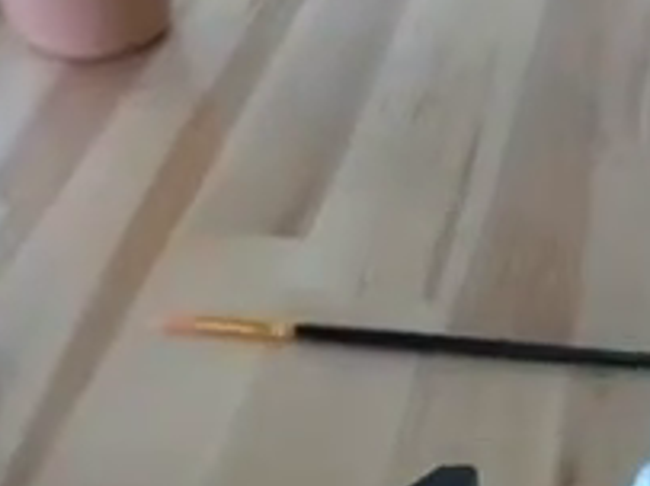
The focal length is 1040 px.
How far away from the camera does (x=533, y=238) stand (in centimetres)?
34.2

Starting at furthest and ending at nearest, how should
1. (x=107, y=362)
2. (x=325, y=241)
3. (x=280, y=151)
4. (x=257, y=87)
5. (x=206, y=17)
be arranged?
(x=206, y=17) > (x=257, y=87) > (x=280, y=151) > (x=325, y=241) > (x=107, y=362)

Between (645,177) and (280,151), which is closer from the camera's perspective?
(645,177)

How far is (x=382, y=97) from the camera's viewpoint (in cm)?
41.3

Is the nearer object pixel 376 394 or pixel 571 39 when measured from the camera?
pixel 376 394

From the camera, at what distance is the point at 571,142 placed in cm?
38.0

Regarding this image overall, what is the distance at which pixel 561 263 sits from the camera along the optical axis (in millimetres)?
332

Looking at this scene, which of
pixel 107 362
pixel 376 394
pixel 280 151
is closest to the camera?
pixel 376 394

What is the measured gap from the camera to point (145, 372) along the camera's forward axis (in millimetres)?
317

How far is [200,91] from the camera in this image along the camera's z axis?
0.43m

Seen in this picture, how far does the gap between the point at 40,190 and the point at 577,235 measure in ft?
0.60

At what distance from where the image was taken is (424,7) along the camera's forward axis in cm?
46.5

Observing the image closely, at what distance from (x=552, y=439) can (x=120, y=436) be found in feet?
0.38

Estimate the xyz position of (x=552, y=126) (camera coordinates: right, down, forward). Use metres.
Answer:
(0.085, -0.045, 0.389)

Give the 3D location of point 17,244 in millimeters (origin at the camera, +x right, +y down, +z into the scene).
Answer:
(-94, 2, 368)

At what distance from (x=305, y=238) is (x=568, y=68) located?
0.14 m

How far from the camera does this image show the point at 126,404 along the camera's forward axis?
30.9 centimetres

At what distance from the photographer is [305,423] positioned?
295 mm

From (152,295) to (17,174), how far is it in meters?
0.08

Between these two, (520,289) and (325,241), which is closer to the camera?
(520,289)

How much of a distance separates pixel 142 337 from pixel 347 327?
2.36 inches

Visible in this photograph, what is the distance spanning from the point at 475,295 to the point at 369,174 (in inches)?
2.88

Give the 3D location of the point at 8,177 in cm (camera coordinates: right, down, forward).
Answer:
(-10.3, -2.1, 39.6)
